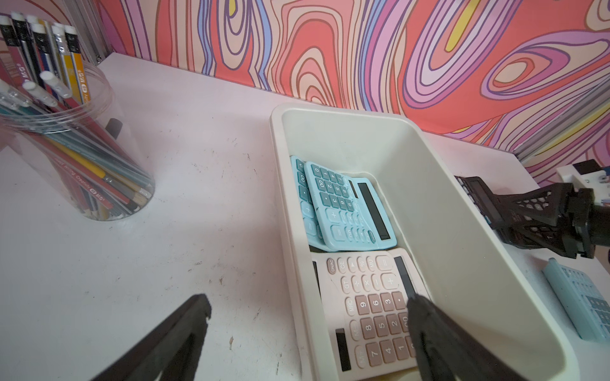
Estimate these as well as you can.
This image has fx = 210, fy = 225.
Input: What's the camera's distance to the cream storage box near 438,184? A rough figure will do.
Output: Roughly 11 in.
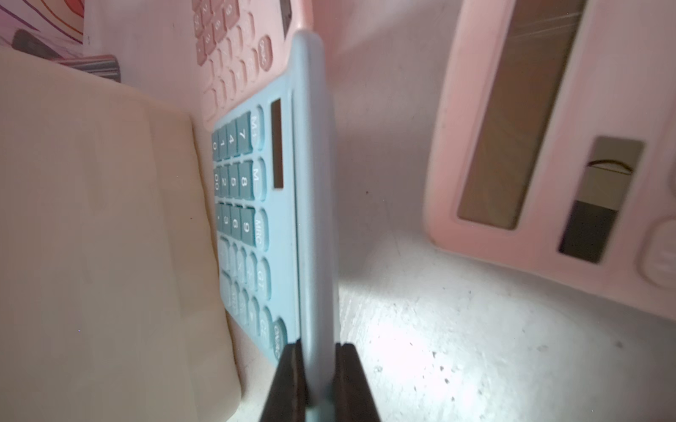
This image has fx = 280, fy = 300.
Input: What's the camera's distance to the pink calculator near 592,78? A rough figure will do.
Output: Roughly 3 in.
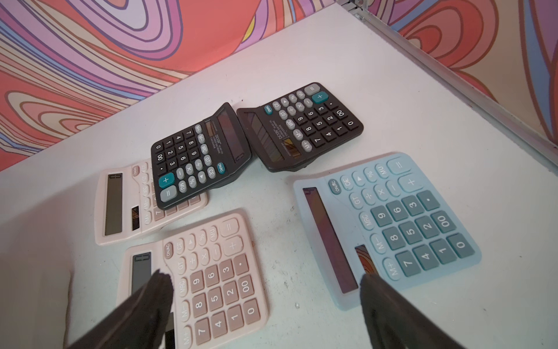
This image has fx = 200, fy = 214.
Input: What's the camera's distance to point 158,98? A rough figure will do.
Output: Roughly 17 in.
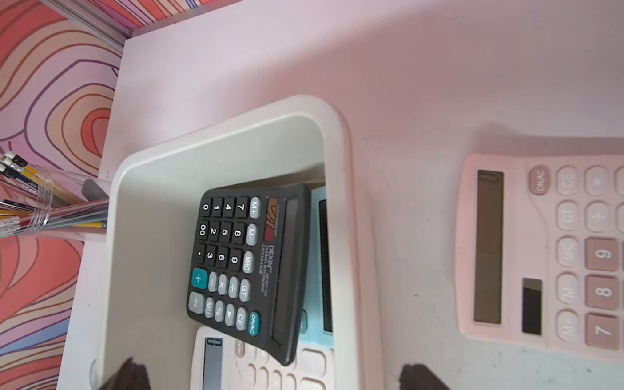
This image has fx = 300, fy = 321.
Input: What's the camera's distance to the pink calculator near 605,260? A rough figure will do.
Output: Roughly 8 in.
